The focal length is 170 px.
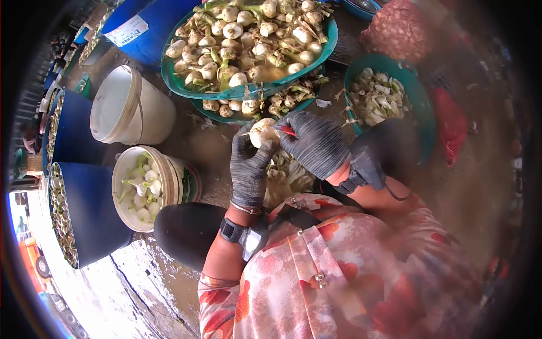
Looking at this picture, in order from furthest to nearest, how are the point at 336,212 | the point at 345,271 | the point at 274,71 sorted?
the point at 274,71 > the point at 336,212 > the point at 345,271

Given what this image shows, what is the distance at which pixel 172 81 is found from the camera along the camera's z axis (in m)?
0.38

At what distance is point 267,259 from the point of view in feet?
0.76

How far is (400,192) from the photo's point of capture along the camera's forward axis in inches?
9.90

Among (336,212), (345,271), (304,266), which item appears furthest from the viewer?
(336,212)

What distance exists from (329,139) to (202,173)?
75.1 centimetres

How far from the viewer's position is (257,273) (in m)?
0.22

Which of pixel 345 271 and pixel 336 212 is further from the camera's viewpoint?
pixel 336 212

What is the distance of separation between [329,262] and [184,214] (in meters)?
0.32

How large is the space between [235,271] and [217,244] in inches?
2.42

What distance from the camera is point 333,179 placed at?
26.4cm

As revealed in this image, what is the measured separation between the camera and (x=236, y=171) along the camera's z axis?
292 millimetres

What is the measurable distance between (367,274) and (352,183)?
14.6 cm

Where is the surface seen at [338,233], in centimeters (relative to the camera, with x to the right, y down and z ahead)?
(9.4, 8.6, 22.3)

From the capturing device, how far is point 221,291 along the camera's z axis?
0.833 ft

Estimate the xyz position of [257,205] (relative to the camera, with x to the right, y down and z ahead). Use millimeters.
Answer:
(-27, 58, 302)

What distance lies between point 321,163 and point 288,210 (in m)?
0.14

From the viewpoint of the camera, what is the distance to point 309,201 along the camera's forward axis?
0.38 meters

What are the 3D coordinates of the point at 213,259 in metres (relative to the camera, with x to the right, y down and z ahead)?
(-0.111, 0.163, 0.282)

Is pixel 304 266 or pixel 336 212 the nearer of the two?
pixel 304 266

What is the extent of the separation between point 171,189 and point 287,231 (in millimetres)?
366

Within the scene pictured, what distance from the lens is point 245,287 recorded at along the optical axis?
8.44 inches
